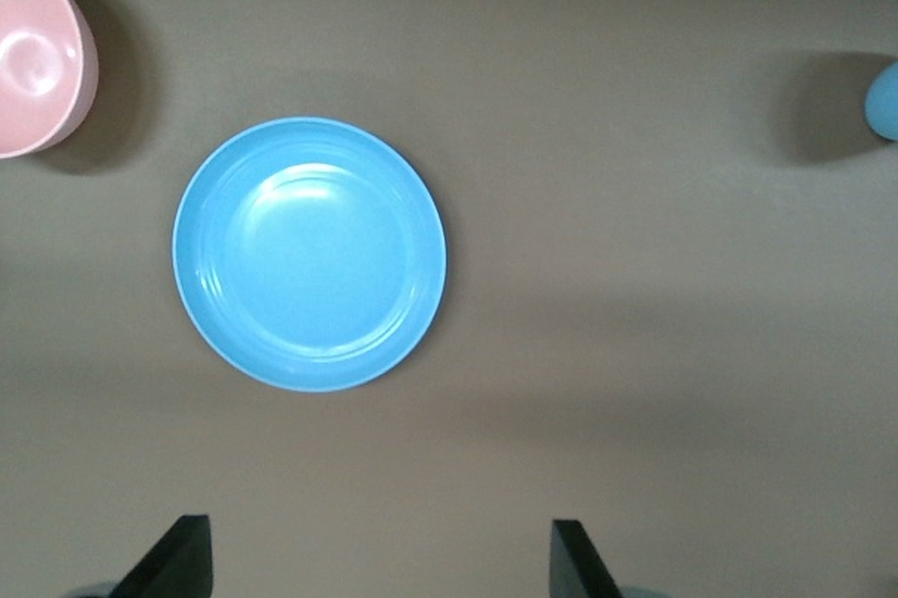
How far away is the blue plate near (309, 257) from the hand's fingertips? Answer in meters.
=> The blue plate near (309, 257) is 0.301 m away.
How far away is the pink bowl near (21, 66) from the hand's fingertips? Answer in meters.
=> The pink bowl near (21, 66) is 0.435 m away.
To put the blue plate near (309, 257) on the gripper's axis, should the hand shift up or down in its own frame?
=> You'd move up.
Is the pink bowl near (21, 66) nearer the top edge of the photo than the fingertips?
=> Yes.
